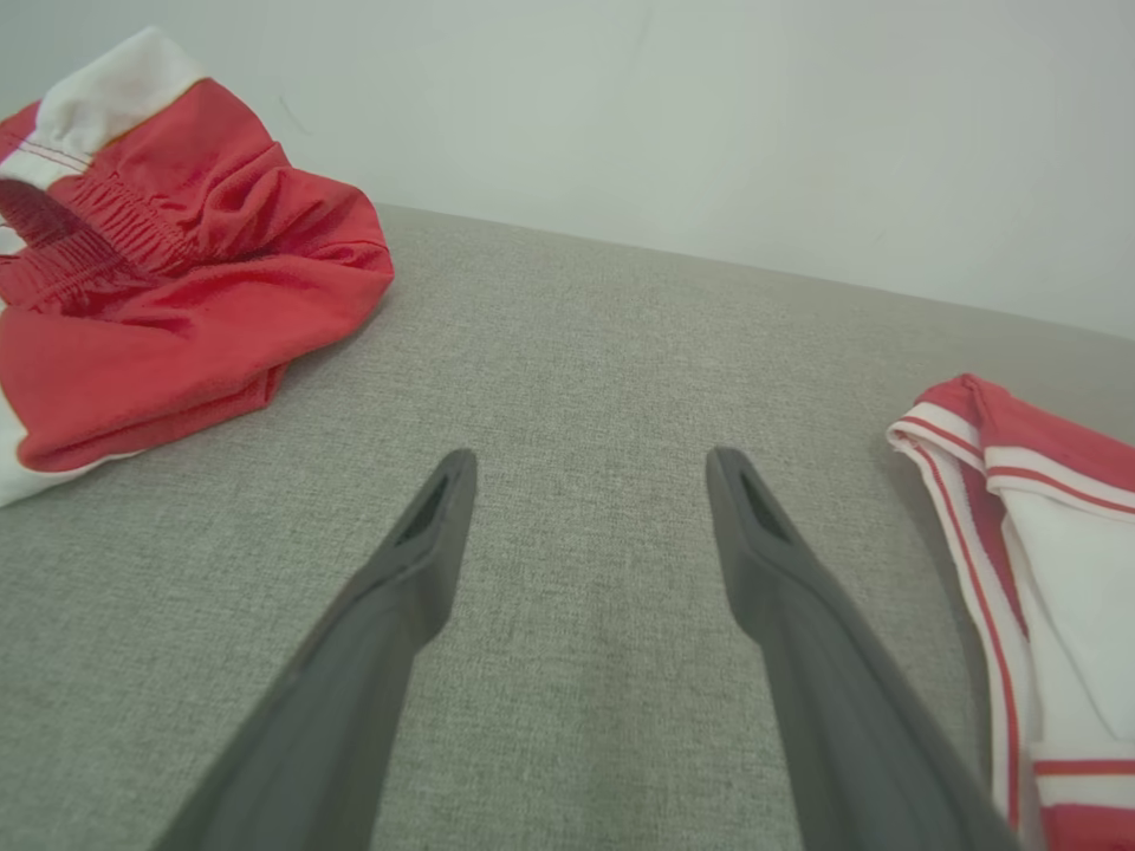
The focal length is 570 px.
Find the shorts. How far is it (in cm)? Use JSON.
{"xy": [160, 272], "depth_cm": 20.1}
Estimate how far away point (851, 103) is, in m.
0.49
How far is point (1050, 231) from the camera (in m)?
0.54
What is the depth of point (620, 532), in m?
0.19
